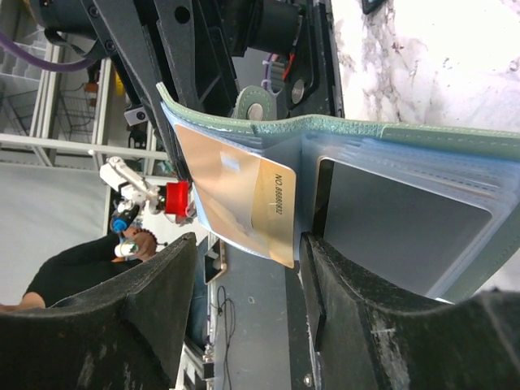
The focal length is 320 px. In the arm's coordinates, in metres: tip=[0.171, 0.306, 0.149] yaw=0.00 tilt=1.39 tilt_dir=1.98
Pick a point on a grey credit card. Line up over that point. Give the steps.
Grey credit card: pixel (405, 231)
Where the gripper would land: (263, 239)
Gap right in the image ~ 0.049 m
Gap up in the image ~ -0.002 m
Image right, in the arm's axes = (cos(yaw), sin(yaw)) = (cos(0.00), sin(0.00)) = (1.000, 0.000)
Image up, in the arm's axes = (-sin(yaw), cos(yaw)) = (0.000, 1.000)
Move = gap right * image right + gap up * image up = 0.049 * (1.000, 0.000) + (-0.002) * (0.000, 1.000) = (0.049, -0.002) m
New position = tip + move = (0.171, 0.306) + (0.049, -0.002) = (0.220, 0.304) m
Length of the move = sqrt(0.049**2 + (-0.002)**2) = 0.049 m
Lined up already (within 0.02 m)? 0.049 >= 0.02, so no
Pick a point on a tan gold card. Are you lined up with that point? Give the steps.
Tan gold card: pixel (246, 191)
Where the gripper would land: (263, 239)
Gap right in the image ~ 0.020 m, ignoring height (the point only appears left of the landing spot because of the viewpoint)
Gap up in the image ~ 0.016 m
Image right, in the arm's axes = (cos(yaw), sin(yaw)) = (cos(0.00), sin(0.00)) = (1.000, 0.000)
Image up, in the arm's axes = (-sin(yaw), cos(yaw)) = (0.000, 1.000)
Move = gap right * image right + gap up * image up = 0.020 * (1.000, 0.000) + 0.016 * (0.000, 1.000) = (0.020, 0.016) m
New position = tip + move = (0.171, 0.306) + (0.020, 0.016) = (0.191, 0.322) m
Length of the move = sqrt(0.020**2 + 0.016**2) = 0.026 m
Lined up (within 0.02 m)? 0.026 >= 0.02, so no
